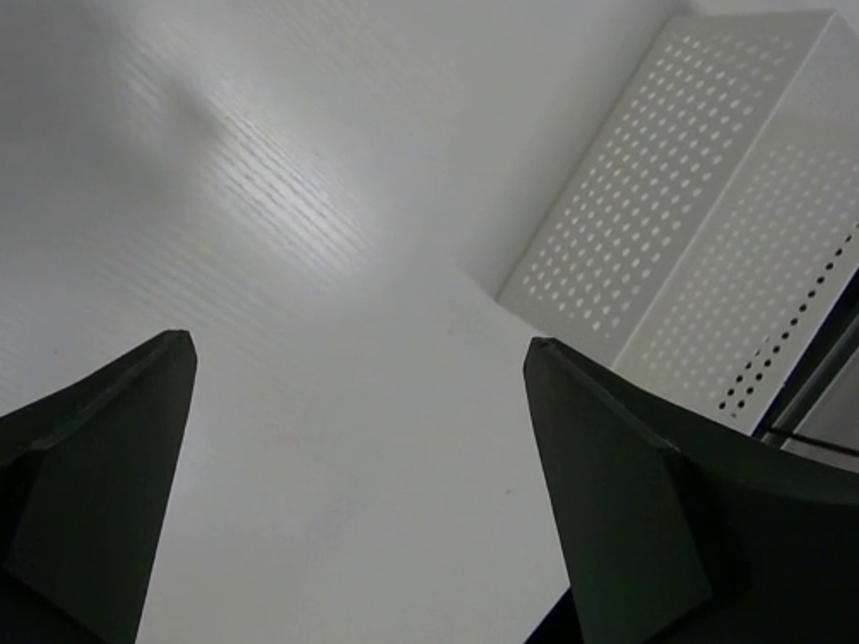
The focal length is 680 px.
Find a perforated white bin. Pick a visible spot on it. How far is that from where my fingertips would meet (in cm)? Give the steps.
Where the fingertips would meet: at (354, 351), depth ≈ 14.9 cm
Perforated white bin: at (789, 141), depth ≈ 42.8 cm
Forward = object depth - fingertip depth = 42.8 - 14.9 = 27.9 cm
Right of the fingertips ≈ 27.4 cm
Down from the fingertips ≈ -9.3 cm
Total distance = √(forward² + right² + down²) = √(27.9² + 27.4² + (-9.3)²) = 40.2 cm
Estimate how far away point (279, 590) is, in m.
0.403
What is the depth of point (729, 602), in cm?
6.6
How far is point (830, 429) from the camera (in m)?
0.636
